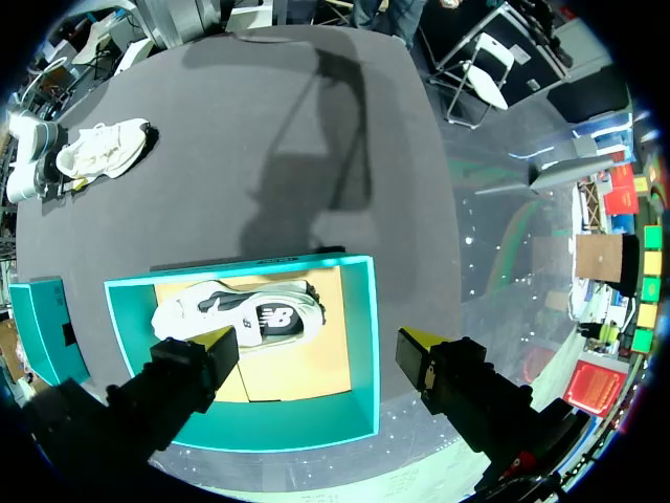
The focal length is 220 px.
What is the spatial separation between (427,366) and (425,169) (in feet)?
1.463

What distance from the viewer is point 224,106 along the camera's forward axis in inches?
13.52

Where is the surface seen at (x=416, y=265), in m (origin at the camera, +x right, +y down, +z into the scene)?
(0.178, 0.030, 0.420)

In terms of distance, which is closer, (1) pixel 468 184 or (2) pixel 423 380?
(2) pixel 423 380

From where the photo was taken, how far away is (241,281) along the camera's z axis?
0.355 meters

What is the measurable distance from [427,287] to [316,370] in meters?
0.279

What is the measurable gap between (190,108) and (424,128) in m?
0.524

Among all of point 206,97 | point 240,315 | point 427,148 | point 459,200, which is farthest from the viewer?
point 459,200

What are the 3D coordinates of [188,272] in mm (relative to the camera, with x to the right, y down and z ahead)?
(-169, 27, 233)

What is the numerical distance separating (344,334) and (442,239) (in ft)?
0.930

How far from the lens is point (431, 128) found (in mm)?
427

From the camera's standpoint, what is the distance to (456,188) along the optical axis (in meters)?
1.333

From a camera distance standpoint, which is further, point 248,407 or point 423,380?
point 248,407

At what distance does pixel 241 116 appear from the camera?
0.352m

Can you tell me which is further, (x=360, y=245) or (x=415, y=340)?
(x=360, y=245)

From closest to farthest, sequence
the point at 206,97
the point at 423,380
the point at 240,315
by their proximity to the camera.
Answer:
the point at 423,380 < the point at 240,315 < the point at 206,97

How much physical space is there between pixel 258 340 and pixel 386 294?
250 mm

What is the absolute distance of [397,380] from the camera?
41.9 centimetres

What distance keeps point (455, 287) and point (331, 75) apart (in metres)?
0.554

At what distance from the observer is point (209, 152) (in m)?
0.344

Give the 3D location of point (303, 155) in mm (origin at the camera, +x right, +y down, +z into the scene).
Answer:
(-44, -172, 376)

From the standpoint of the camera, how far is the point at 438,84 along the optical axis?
1.304 meters

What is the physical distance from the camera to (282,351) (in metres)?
0.368
